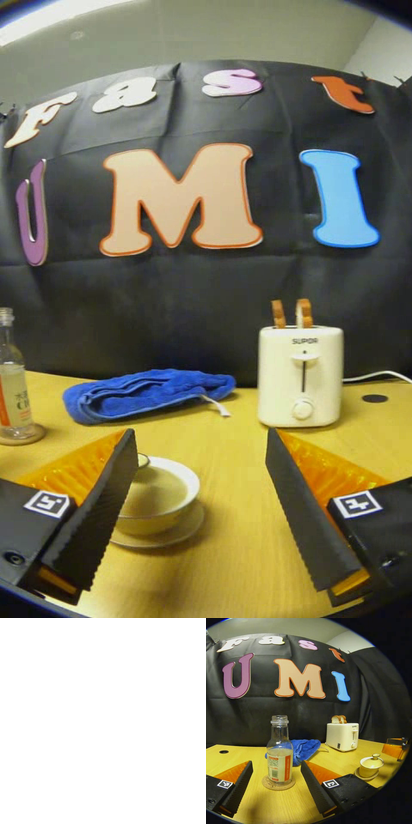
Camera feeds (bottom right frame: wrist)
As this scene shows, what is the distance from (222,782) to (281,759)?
0.123 meters

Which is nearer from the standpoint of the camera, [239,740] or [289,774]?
[289,774]

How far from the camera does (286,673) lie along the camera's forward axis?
48.9 centimetres

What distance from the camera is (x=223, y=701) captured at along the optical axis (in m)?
0.342

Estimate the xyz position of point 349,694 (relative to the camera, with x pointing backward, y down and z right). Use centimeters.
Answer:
(-69.2, -24.1, 35.9)

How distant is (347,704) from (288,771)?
0.663 metres

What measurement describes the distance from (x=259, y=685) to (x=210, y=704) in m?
0.354

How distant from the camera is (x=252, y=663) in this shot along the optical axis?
0.396 m

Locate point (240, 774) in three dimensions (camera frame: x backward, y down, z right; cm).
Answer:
(-7.2, 7.9, -7.8)

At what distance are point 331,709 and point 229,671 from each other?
736 mm

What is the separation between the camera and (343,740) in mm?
427

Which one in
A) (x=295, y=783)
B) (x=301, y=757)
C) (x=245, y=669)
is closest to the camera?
(x=295, y=783)

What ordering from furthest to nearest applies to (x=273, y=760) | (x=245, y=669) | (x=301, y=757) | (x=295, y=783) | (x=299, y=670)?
(x=299, y=670) → (x=245, y=669) → (x=301, y=757) → (x=295, y=783) → (x=273, y=760)

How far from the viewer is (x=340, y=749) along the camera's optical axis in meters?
0.437

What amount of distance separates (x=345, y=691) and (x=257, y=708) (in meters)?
0.666

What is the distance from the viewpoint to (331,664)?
66.6cm

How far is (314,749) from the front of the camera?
0.384m

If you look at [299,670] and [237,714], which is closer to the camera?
[237,714]

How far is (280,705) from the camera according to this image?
48.2cm

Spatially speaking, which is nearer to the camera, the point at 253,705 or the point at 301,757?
the point at 301,757

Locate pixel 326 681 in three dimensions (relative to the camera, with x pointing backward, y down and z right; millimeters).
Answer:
(-614, -323, 152)

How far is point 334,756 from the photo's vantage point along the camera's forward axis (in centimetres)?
38.3

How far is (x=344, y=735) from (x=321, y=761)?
0.181 meters
